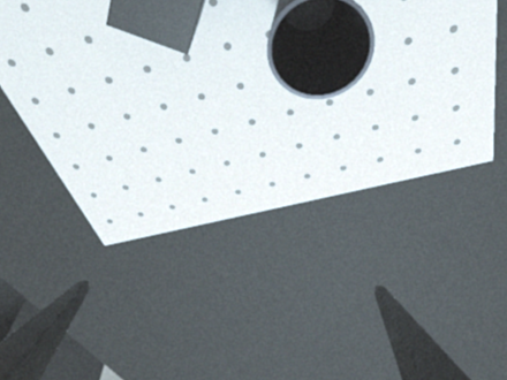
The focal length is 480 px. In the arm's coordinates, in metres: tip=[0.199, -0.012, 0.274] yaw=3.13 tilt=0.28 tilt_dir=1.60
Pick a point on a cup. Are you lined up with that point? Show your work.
Cup: at (319, 44)
Going straight down, the gripper lands at: (250, 11)
Gap right in the picture ≈ 0.057 m
Gap up in the picture ≈ -0.015 m
Picture right, in the arm's axes = (cos(yaw), sin(yaw)) = (cos(3.13), sin(3.13)) = (-1.000, 0.012)
Picture up, in the arm's axes = (-sin(yaw), cos(yaw)) = (-0.012, -1.000)
Move = gap right × picture right + gap up × picture up = 0.057 × (-1.000, 0.012) + (-0.015) × (-0.012, -1.000) = (-0.057, 0.016) m
New position = tip + move = (0.199, -0.012) + (-0.057, 0.016) = (0.142, 0.004) m
Distance to move = √((-0.057)² + 0.016²) = 0.059 m
Lined up (within 0.02 m)? 0.059 ≥ 0.02, so no
